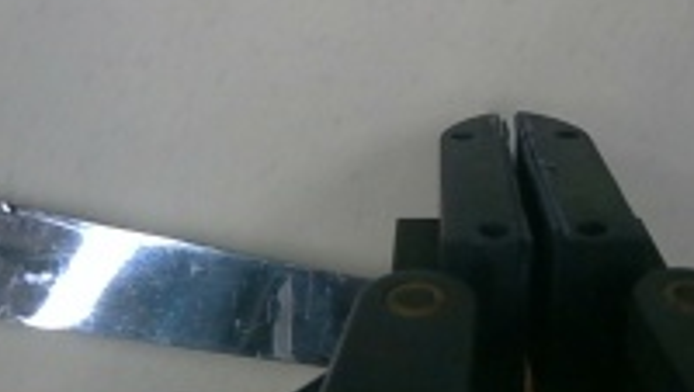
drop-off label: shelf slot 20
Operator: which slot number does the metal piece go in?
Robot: slot 20
Operator: I'd like the distance from the camera to the knife at (39, 268). Report lengths in millimeters.
Robot: 108
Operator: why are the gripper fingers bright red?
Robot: they're not red, they're dark grey
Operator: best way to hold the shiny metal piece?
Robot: by its flat faces, avoiding the edges
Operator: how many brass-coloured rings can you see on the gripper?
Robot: There are two brass-coloured rings in view.
